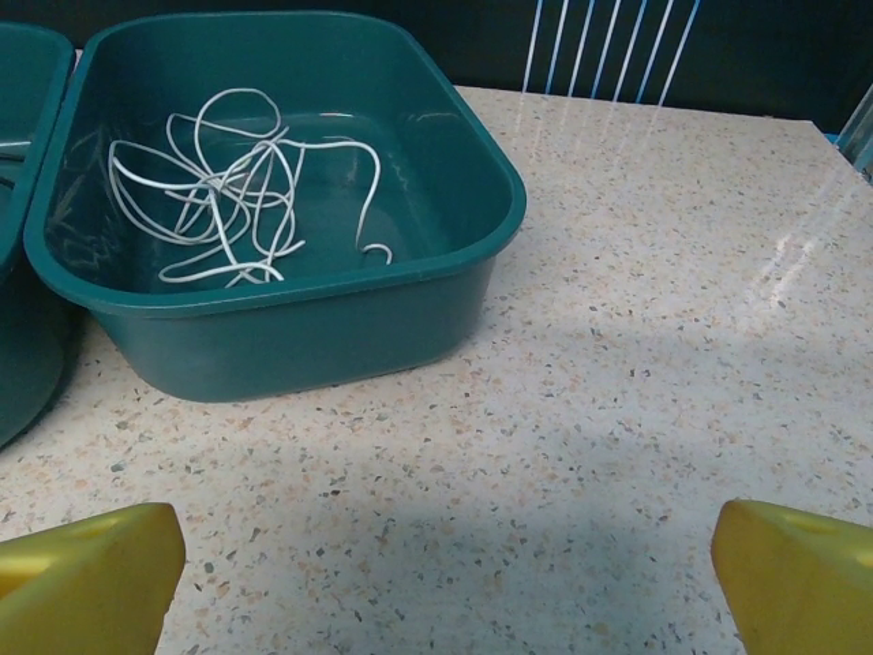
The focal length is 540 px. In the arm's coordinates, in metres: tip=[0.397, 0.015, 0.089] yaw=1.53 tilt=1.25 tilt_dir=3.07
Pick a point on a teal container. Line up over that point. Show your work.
Teal container: pixel (349, 317)
Where the gripper would land: below the picture
Offset right in the picture ≈ -0.027 m
Offset up in the picture ≈ 0.082 m
Picture right, in the arm's axes = (cos(yaw), sin(yaw)) = (cos(1.53), sin(1.53)) = (0.041, 0.999)
Picture up, in the arm's axes = (-sin(yaw), cos(yaw)) = (-0.999, 0.041)
Move = offset right * picture right + offset up * picture up = -0.027 * (0.041, 0.999) + 0.082 * (-0.999, 0.041) = (-0.083, -0.024) m
Goal = tip + move = (0.397, 0.015) + (-0.083, -0.024) = (0.314, -0.009) m
Distance to move = sqrt((-0.083)^2 + (-0.024)^2) = 0.086 m
Lined up before moving (within 0.02 m)? 0.086 >= 0.02, so no
